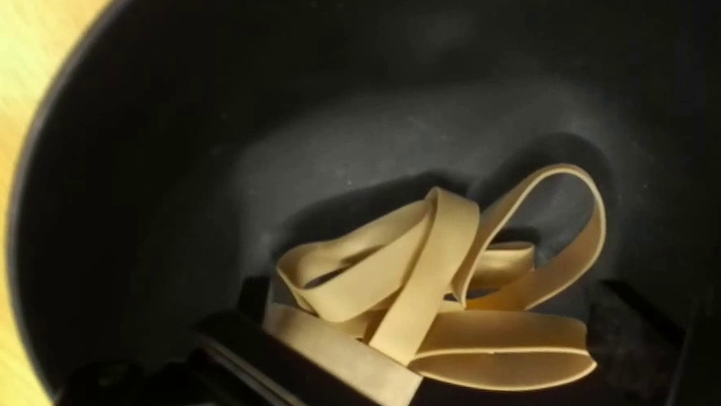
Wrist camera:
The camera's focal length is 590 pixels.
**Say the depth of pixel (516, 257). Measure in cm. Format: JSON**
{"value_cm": 18.3}

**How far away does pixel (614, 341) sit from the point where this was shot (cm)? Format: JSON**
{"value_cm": 15.3}

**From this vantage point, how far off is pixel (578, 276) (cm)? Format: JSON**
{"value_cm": 18.0}

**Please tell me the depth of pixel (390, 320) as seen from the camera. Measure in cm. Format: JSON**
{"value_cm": 16.6}

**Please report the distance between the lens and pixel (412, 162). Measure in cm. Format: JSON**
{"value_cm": 17.0}

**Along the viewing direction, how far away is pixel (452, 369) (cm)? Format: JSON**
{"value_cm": 17.7}

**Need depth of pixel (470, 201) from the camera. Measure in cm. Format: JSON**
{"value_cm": 17.1}

